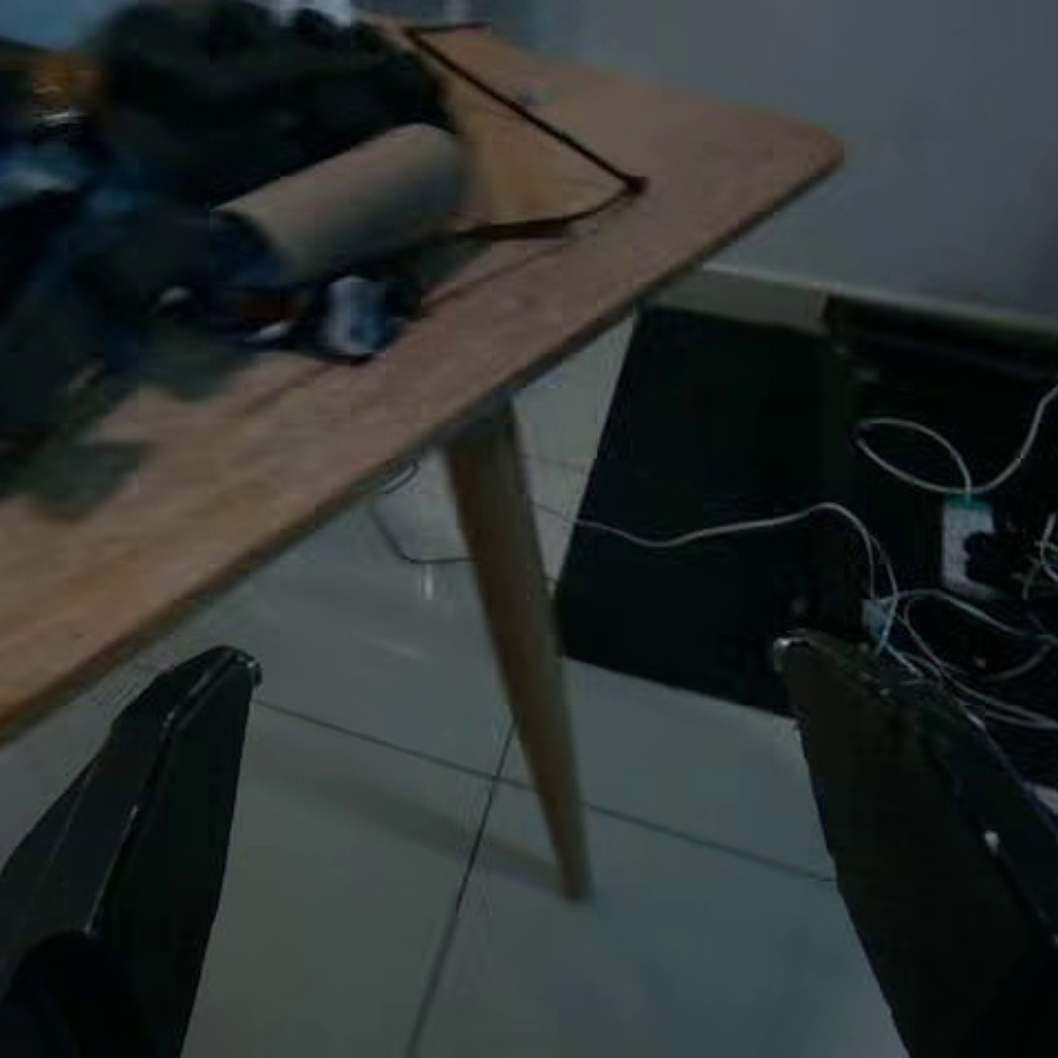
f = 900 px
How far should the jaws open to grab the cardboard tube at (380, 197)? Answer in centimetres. 3.0 centimetres
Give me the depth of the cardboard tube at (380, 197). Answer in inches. 10.2 inches
